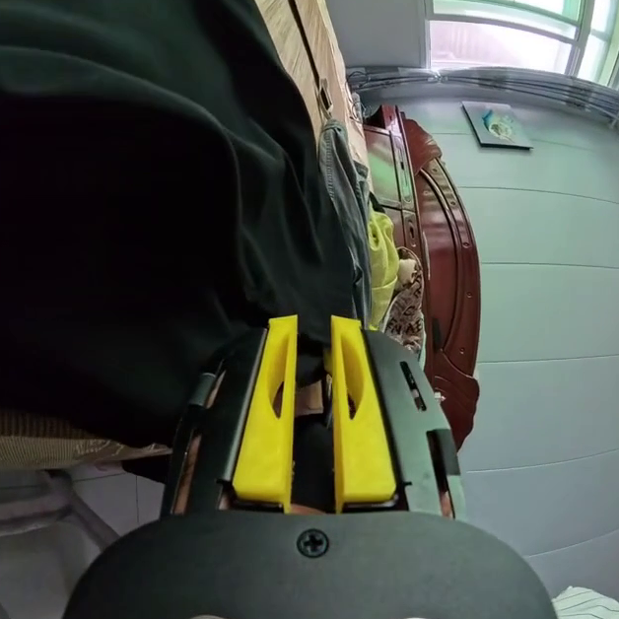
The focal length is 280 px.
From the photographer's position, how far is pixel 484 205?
2.121 m

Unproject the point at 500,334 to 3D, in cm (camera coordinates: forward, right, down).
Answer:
(183.7, 146.3, 17.2)

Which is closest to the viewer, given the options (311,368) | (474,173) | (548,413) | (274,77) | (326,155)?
(274,77)

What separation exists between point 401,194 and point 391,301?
144.5cm

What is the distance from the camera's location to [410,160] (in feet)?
7.047

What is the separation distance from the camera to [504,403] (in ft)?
5.586

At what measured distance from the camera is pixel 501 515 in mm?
1462

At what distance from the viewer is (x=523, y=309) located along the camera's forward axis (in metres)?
1.822

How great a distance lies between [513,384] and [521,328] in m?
0.442

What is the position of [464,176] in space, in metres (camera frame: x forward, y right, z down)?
(2.241, 1.457, -1.272)

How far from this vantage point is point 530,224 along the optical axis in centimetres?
195.7

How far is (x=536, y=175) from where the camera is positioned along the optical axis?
2039mm

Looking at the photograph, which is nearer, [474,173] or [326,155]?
[326,155]

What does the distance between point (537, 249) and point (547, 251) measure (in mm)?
104

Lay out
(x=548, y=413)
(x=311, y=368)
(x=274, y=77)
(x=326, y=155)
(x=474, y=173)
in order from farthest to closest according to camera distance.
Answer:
(x=474, y=173)
(x=548, y=413)
(x=326, y=155)
(x=311, y=368)
(x=274, y=77)

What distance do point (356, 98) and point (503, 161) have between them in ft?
5.138

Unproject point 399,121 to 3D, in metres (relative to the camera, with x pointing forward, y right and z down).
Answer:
(2.321, 0.876, -1.858)

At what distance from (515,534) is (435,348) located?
1745 mm

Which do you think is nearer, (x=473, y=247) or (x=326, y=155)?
(x=326, y=155)

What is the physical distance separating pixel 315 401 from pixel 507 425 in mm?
1909

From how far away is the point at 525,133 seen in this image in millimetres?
2153

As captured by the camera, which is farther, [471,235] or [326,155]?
[471,235]

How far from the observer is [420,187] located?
2.149 m
